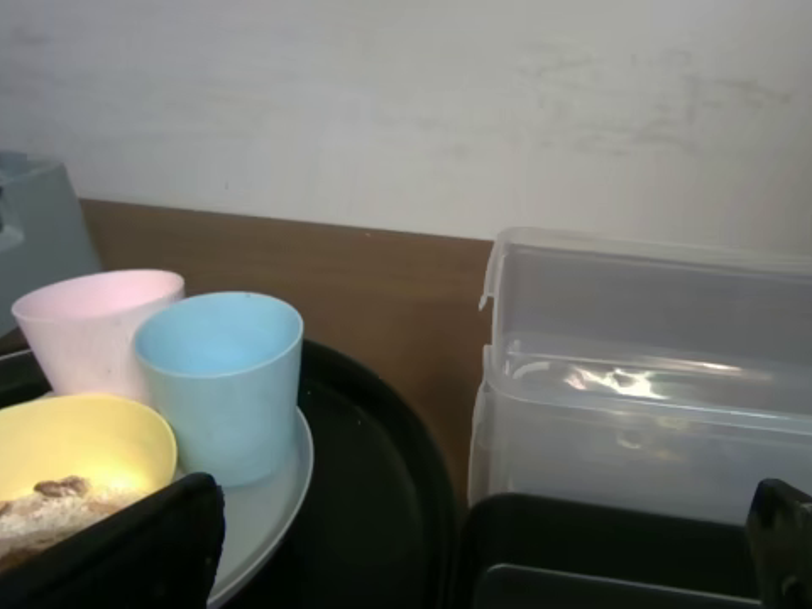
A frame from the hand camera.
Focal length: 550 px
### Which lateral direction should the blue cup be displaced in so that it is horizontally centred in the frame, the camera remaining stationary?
right

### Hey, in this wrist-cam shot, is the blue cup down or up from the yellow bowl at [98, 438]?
up

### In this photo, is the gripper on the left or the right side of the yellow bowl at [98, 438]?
right

